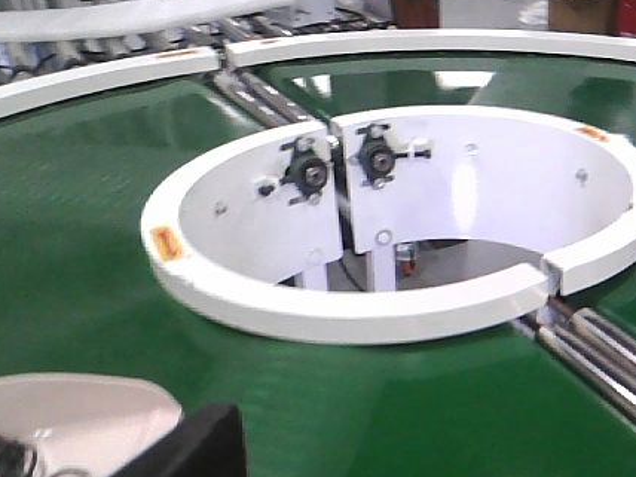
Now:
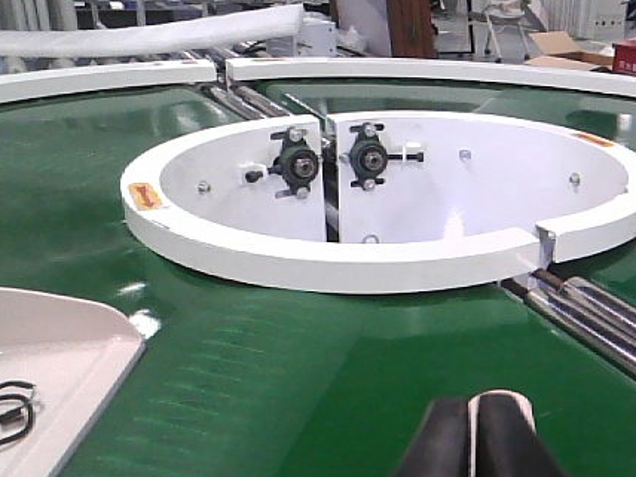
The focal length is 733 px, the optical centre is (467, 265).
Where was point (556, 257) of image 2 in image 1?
[564, 290]
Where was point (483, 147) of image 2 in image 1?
[489, 141]
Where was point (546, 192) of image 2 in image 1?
[553, 186]
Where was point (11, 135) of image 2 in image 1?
[26, 156]
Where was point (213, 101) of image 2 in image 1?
[218, 95]
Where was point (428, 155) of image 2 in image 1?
[435, 151]
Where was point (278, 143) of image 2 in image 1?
[287, 154]
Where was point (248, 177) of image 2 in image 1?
[261, 191]
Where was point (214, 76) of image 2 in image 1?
[216, 65]
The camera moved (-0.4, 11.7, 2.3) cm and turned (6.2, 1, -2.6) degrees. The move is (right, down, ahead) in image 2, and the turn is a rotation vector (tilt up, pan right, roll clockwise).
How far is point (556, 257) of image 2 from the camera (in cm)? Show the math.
Same point in image 1: (564, 290)
Lens distortion: small
Corrected for the turn = (564, 290) rotated by (-6.2, -1, 2.6) degrees = (549, 374)
Parallax in y = 374 - 257 = 117 px
Pixels from centre = 374 - 265 = 109 px
Depth = (focal length × move down - pixels from centre × move ahead) / parallax = (733 × 11.7 - 109 × 2.3) / 117 = (8576.1 - 250.7) / 117 = 8325.4 / 117 = 71.2 cm
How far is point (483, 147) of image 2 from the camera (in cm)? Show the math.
Same point in image 1: (489, 141)
Lens distortion: small
Corrected for the turn = (489, 141) rotated by (-6.2, -1, 2.6) degrees = (480, 222)
Parallax in y = 222 - 147 = 75 px
Pixels from centre = 222 - 265 = -43 px
Depth = (focal length × move down - pixels from centre × move ahead) / parallax = (733 × 11.7 - (-43) × 2.3) / 75 = (8576.1 - (-98.9)) / 75 = 8675 / 75 = 115.7 cm
